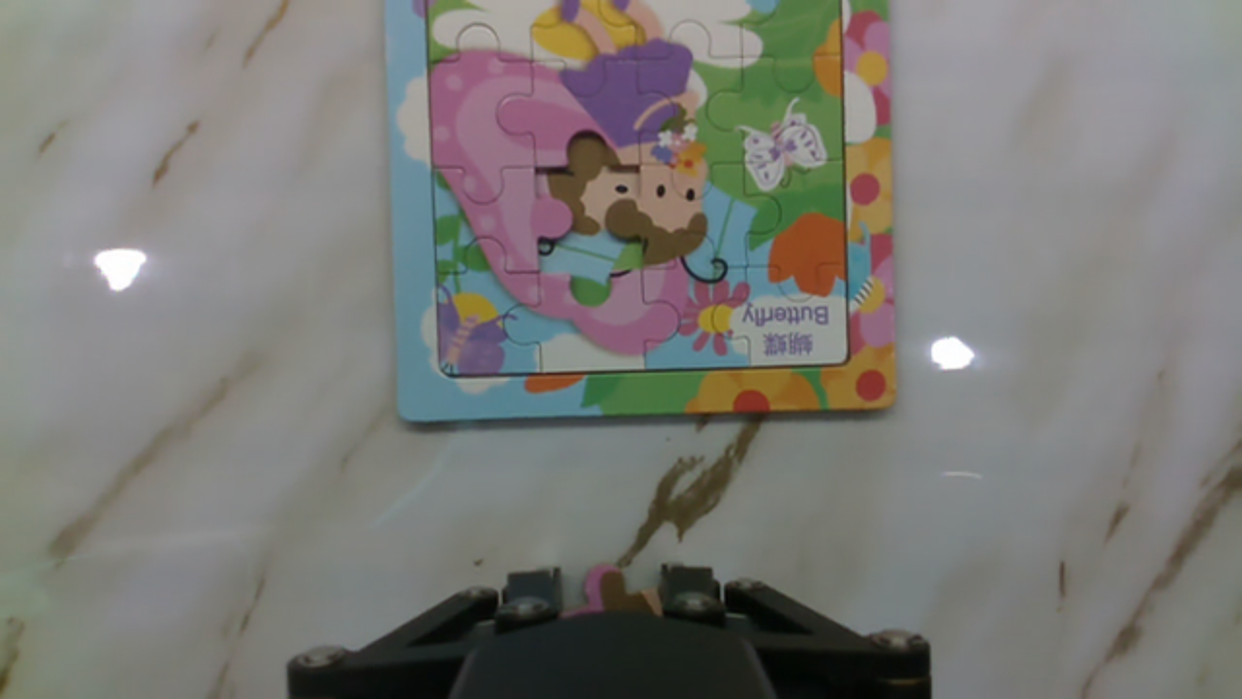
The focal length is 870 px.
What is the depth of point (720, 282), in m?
0.260
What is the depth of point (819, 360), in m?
0.261
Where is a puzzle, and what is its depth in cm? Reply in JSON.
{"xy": [645, 138], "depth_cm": 25.9}
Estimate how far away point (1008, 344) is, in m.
0.267
